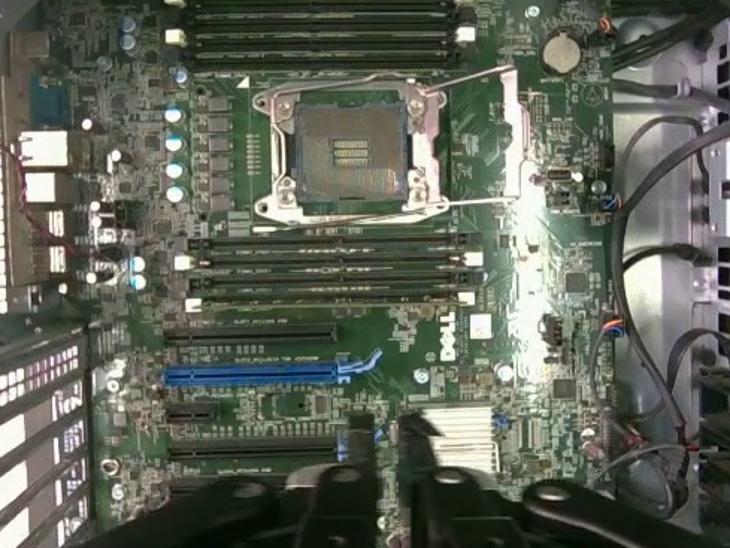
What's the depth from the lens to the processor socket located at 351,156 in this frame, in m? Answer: 0.309 meters.
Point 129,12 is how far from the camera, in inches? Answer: 11.8 inches.
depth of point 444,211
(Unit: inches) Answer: 12.3 inches.
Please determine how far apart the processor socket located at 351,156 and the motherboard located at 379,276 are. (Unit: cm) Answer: 6.6 centimeters.
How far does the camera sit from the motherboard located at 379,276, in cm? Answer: 31.4 centimeters.
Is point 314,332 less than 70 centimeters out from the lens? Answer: Yes.
